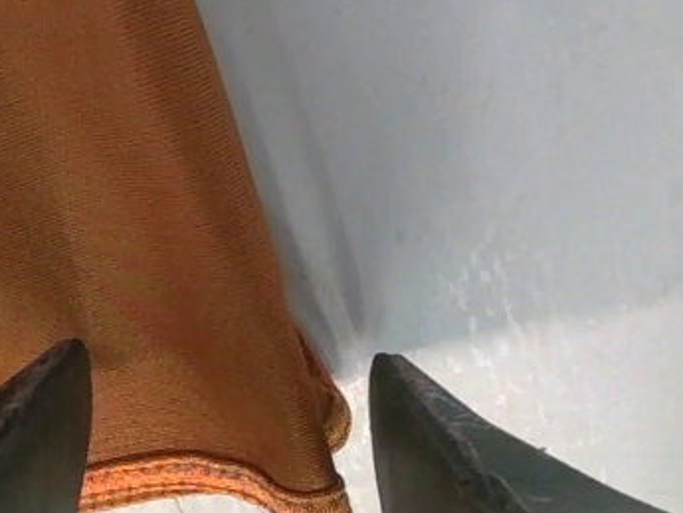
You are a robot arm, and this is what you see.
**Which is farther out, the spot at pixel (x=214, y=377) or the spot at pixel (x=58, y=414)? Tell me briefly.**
The spot at pixel (x=214, y=377) is further.

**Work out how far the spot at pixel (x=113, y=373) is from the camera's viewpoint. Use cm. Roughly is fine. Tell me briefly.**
The spot at pixel (x=113, y=373) sits about 15 cm away.

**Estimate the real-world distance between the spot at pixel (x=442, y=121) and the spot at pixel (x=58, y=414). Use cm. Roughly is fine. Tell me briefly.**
Just about 8 cm.

